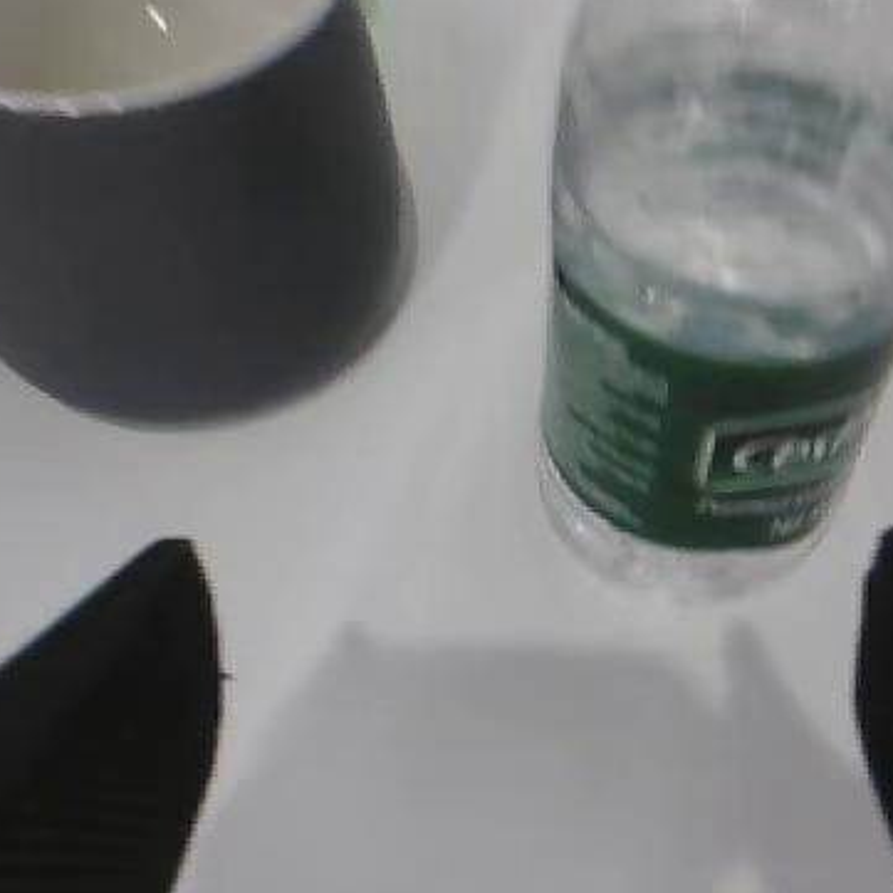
**The bottle near <728, 243>, left of the hand or right of it?
Options: left | right**
right

**Along the direction of approach, how far does the bottle near <728, 243> lie ahead of the tips?
Options: 10 cm | 5 cm**
5 cm

